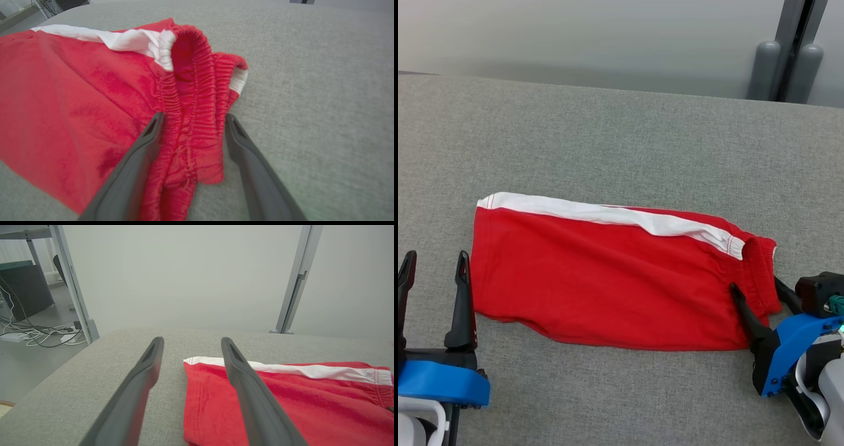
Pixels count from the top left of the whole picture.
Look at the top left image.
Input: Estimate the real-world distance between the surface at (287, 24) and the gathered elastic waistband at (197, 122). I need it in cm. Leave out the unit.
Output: 15.7
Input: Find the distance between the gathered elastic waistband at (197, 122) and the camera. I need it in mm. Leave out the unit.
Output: 89
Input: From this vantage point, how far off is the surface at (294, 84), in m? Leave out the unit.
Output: 0.107
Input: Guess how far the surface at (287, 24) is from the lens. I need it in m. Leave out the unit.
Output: 0.160
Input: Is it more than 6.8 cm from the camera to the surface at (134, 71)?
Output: Yes.
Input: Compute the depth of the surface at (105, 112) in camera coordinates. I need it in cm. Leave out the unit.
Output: 10.7
